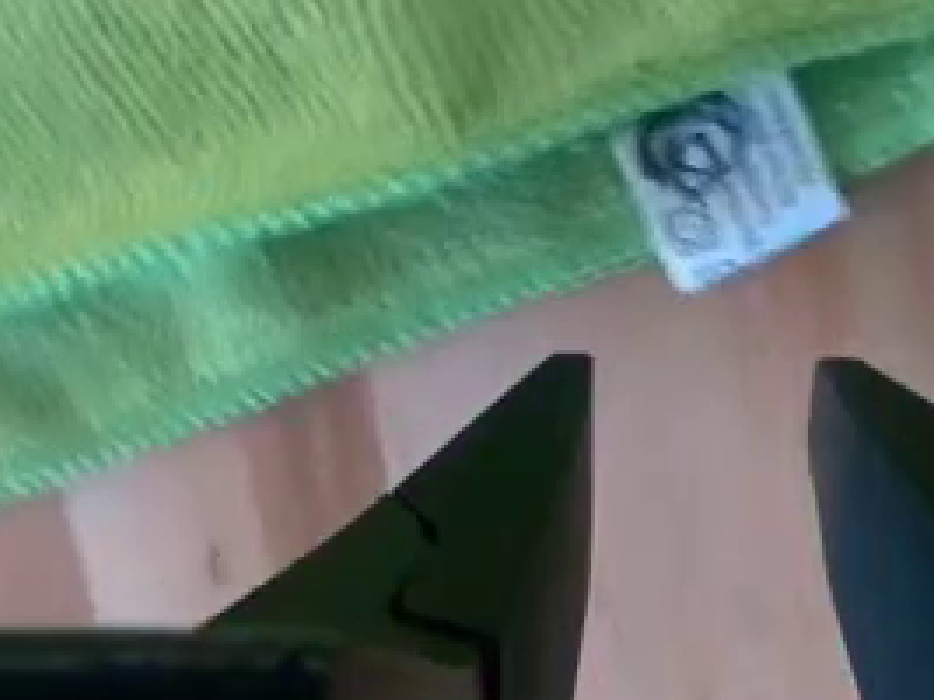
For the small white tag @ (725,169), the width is 0.02 metres.
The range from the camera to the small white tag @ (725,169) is 0.12 metres.
